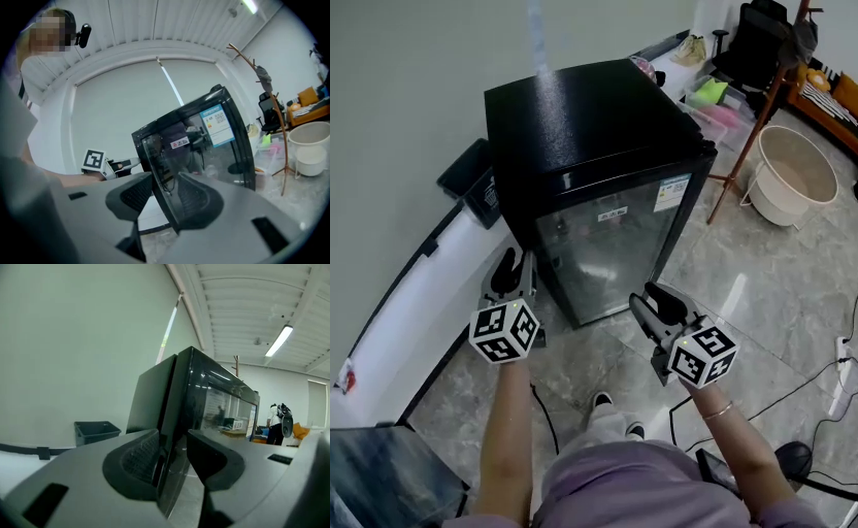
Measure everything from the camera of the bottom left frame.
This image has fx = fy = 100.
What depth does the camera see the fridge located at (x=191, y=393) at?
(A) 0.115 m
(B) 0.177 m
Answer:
A
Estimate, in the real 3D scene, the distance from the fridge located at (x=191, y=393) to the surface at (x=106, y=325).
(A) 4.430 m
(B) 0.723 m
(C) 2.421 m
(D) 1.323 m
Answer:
B
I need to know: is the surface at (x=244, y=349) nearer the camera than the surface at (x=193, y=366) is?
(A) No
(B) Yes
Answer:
A
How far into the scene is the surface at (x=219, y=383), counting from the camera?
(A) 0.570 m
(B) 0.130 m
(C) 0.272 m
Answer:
B
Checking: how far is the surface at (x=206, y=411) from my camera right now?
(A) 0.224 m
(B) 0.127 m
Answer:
B
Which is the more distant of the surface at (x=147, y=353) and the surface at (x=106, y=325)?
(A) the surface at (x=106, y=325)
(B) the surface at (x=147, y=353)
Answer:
B
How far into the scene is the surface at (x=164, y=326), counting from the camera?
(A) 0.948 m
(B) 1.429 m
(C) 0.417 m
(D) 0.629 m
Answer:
A
